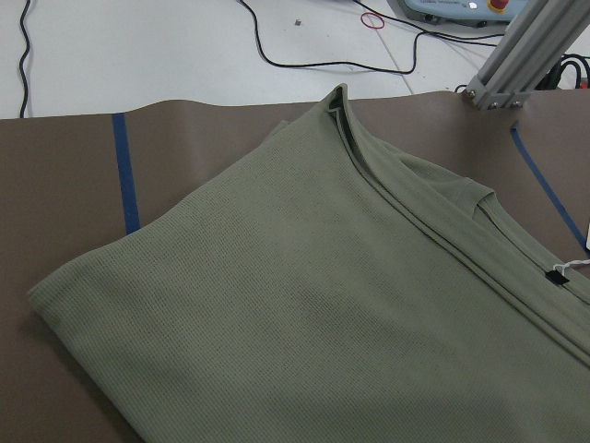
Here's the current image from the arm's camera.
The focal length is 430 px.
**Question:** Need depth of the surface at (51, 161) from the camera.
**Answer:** 13.0in

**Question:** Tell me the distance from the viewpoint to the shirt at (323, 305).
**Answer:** 12.5in

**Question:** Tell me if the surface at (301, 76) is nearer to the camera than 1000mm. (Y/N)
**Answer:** Y

